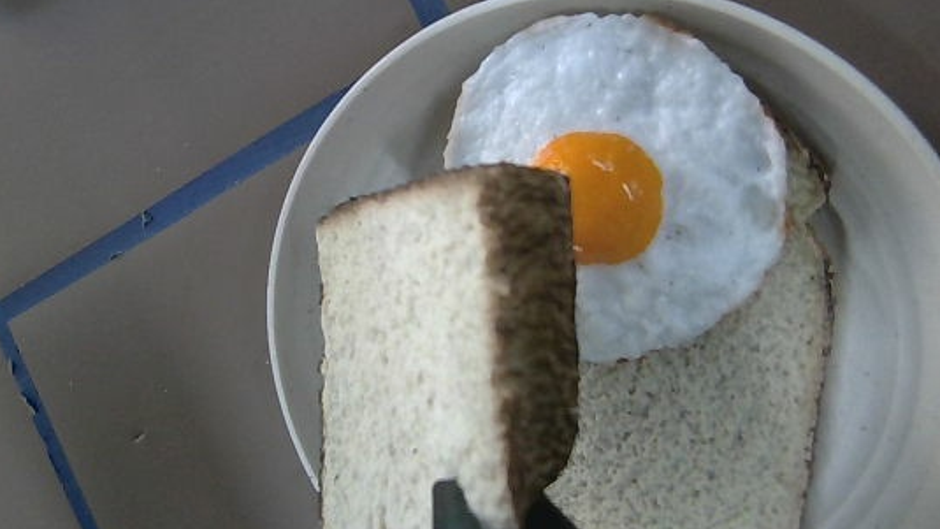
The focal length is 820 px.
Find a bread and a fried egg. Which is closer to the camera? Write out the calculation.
Bread: pixel (447, 271), depth: about 15.0 cm
Fried egg: pixel (612, 101), depth: about 20.6 cm
Compare the depths: 15.0 < 20.6
Answer: bread
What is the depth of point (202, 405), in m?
0.315
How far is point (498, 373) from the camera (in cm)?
13.7
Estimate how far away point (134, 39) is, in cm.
30.0
